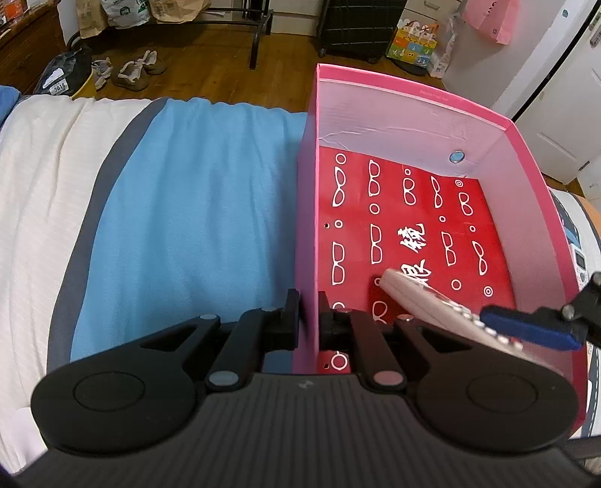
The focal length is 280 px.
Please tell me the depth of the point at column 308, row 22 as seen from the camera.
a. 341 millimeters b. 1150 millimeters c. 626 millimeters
b
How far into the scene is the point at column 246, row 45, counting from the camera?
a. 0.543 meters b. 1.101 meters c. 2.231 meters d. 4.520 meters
b
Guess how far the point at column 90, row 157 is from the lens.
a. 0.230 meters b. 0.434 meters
a
